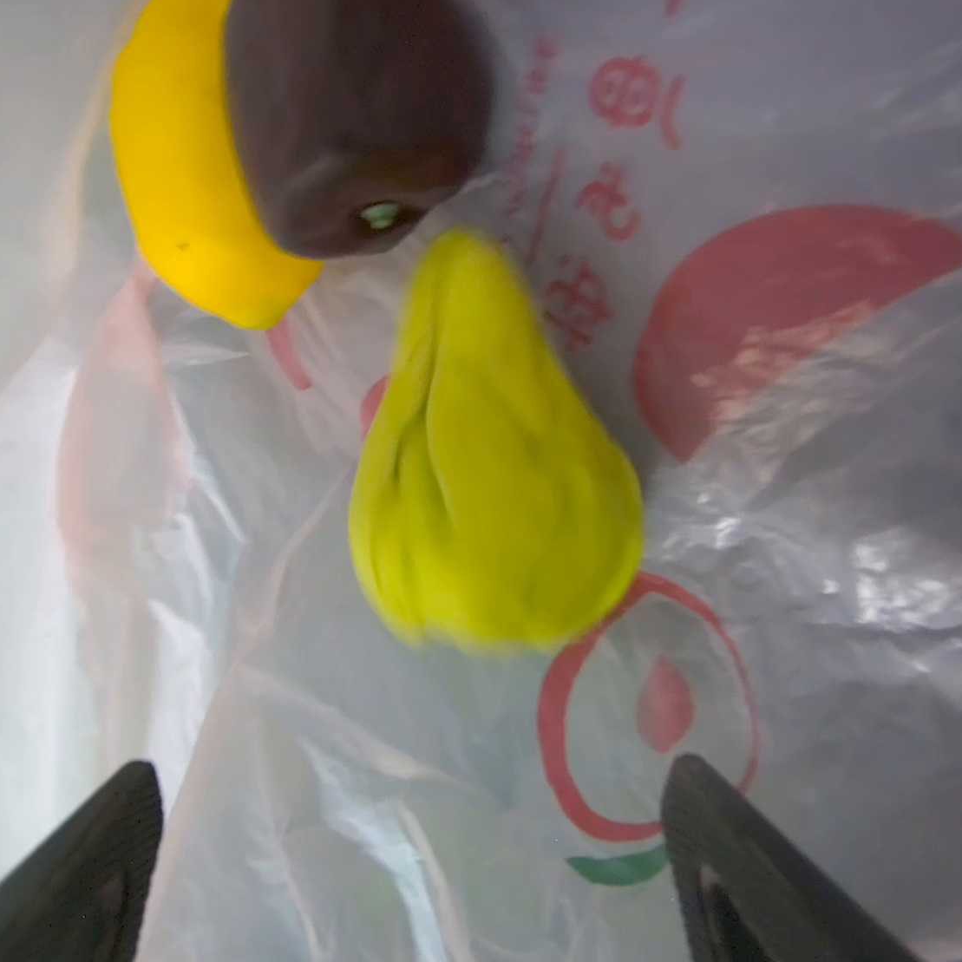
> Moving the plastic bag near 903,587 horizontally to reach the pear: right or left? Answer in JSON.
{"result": "left"}
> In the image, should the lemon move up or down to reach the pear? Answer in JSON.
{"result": "down"}
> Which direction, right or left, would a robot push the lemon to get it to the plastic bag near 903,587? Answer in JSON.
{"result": "right"}
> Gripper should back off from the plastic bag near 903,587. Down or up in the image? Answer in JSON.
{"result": "down"}
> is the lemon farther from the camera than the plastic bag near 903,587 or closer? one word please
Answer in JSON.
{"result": "farther"}
